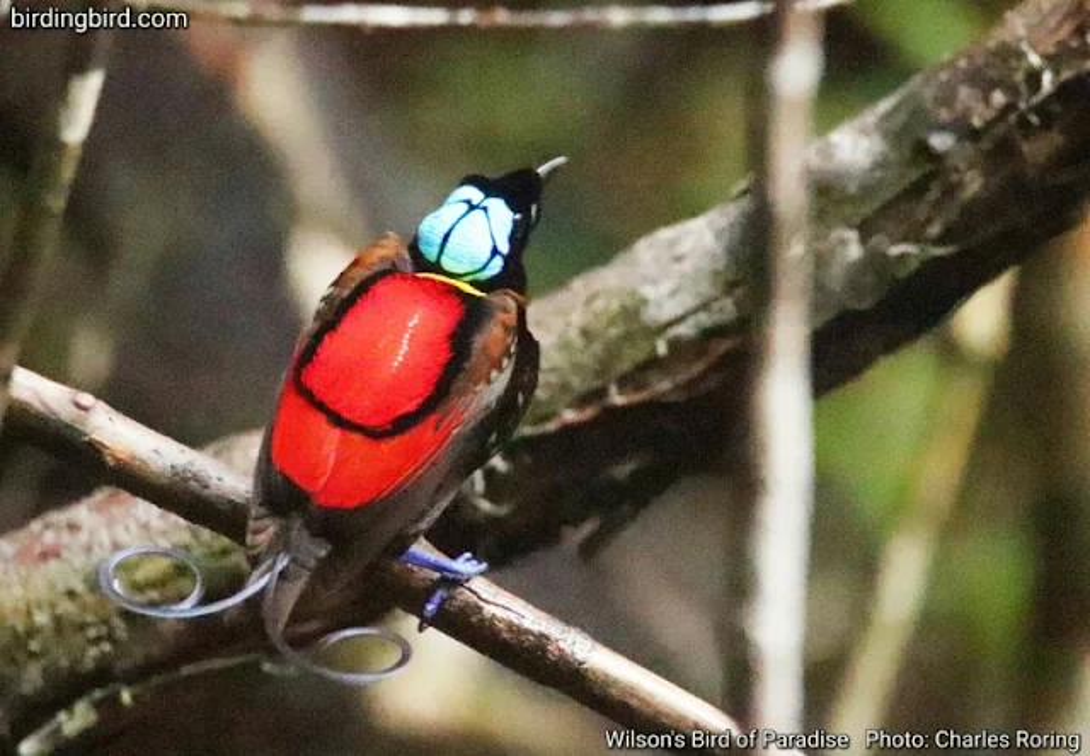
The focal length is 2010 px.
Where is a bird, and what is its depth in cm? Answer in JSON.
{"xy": [390, 407], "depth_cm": 56.1}
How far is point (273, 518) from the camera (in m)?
0.558
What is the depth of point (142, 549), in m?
0.660
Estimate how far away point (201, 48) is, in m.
0.724
